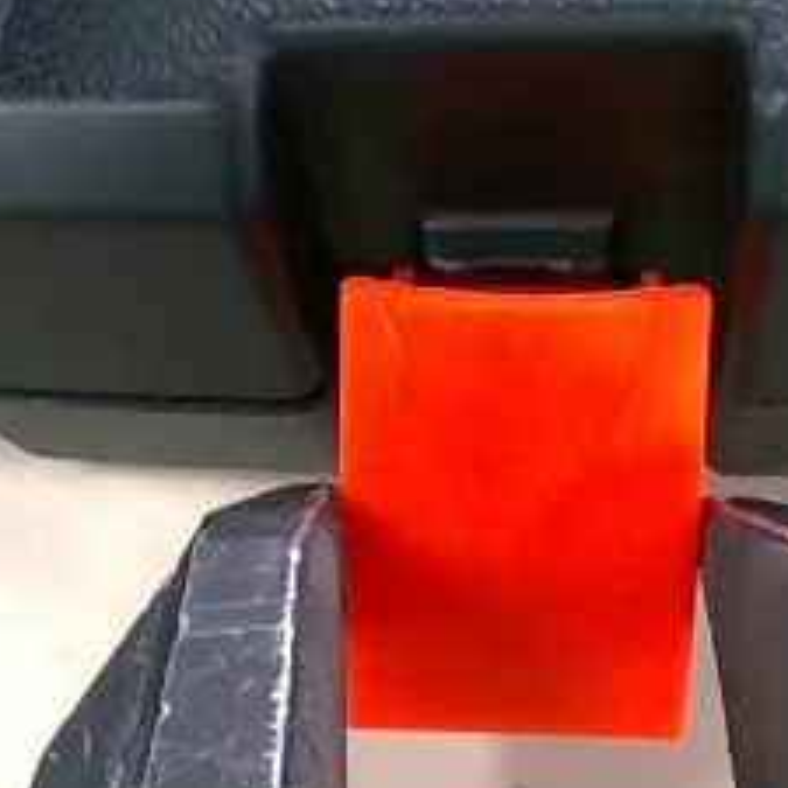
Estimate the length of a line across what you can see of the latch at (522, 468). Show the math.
True size: about 3.4 cm
Edges: (516, 733), (527, 289)
Apparent size = sqrt((527 - 516)^2 + (733 - 289)^2) = 444 px
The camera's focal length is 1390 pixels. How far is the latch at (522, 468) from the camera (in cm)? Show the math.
Distance from the camera = focal length * true size / apparent size = 1390 * 3.4 / 444 = 10.6 cm
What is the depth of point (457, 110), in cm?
10.0
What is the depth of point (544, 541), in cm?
10.3
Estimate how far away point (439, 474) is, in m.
0.101
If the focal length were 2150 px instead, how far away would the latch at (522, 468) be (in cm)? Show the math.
Distance from the camera = focal length * true size / apparent size = 2150 * 3.4 / 444 = 16.5 cm
